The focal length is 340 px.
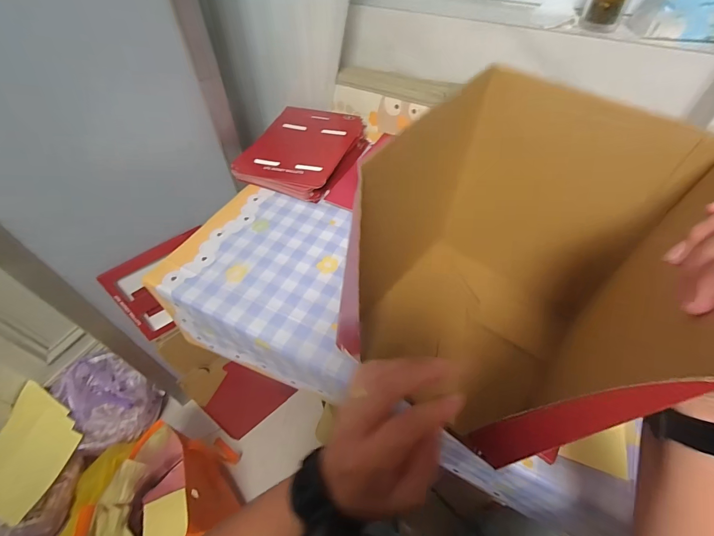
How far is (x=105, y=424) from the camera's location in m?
0.957

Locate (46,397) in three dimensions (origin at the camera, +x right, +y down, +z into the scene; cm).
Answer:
(-88.3, 36.8, 97.0)

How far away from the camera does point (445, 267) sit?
459mm

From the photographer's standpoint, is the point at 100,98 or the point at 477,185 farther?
the point at 100,98

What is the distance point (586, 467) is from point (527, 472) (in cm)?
6.8

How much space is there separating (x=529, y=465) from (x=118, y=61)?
1013 mm

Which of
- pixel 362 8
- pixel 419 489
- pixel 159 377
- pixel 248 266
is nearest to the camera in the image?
pixel 419 489

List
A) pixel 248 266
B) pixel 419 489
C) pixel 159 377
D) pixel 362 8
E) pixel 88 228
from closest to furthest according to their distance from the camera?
1. pixel 419 489
2. pixel 248 266
3. pixel 88 228
4. pixel 362 8
5. pixel 159 377

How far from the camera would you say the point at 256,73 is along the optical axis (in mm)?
840

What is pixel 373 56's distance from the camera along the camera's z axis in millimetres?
832

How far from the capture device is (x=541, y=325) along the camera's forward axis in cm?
40.5

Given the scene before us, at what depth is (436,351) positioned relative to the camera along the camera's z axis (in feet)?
1.300

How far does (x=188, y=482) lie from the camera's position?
806mm

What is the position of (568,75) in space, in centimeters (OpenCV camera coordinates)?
(41.6, -37.8, 66.9)

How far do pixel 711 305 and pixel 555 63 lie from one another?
68.6cm

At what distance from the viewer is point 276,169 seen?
27.43 inches

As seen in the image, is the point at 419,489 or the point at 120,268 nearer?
the point at 419,489

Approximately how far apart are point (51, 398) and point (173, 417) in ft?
1.079

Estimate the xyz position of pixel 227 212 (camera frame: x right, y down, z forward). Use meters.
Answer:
(-0.250, -0.108, 0.659)

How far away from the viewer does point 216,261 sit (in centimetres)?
58.5

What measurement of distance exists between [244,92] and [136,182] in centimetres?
35.1

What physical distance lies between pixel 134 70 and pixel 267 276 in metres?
0.596
